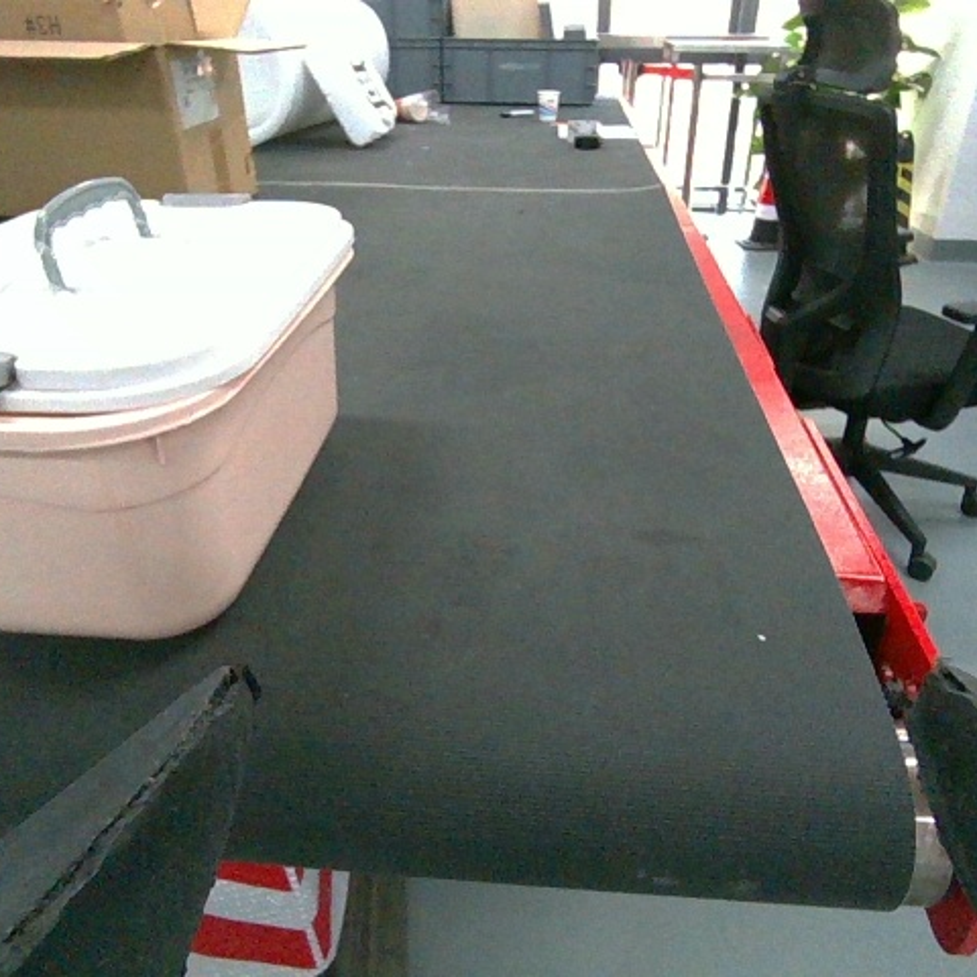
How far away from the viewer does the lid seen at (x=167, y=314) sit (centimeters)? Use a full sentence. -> Relative to the camera, the lid seen at (x=167, y=314) sits at a depth of 39.0cm.
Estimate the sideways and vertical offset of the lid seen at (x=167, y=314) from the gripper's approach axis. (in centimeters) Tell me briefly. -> It's 17.6cm left and 4.6cm down.
